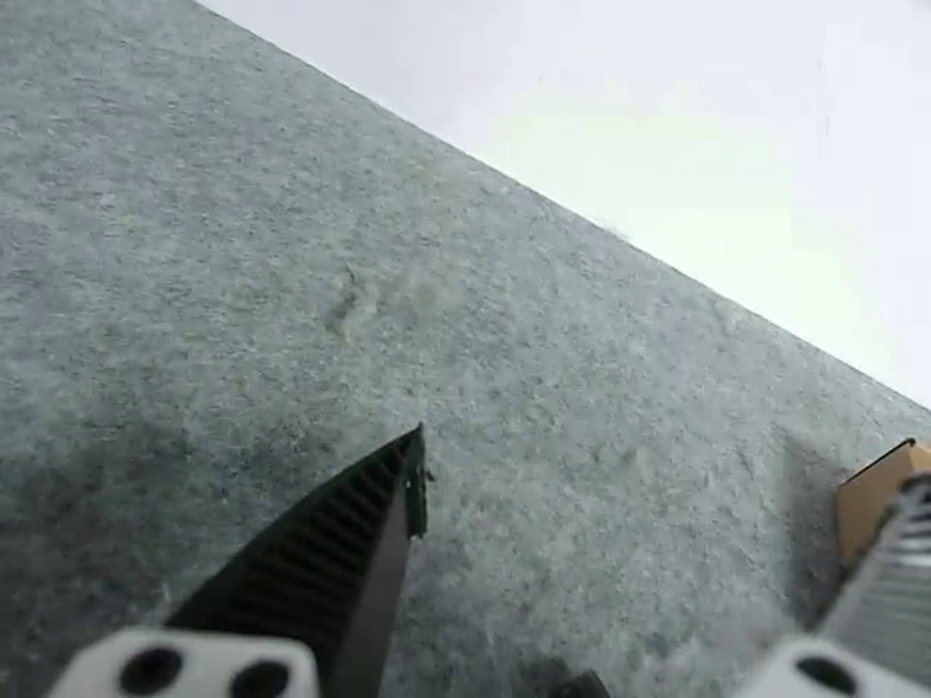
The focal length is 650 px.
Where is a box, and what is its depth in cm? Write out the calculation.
Pixel: (861, 500)
Opposite edges: (838, 534), (915, 443)
Size in pixels = √((915 − 838)² + (534 − 443)²) = 119 px
Real size ≈ 5.7 cm
Depth = focal length × real size / size in pixels = 650 × 5.7 / 119 = 31.1 cm
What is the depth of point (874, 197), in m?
0.397
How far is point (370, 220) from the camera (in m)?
0.345
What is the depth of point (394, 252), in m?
0.335
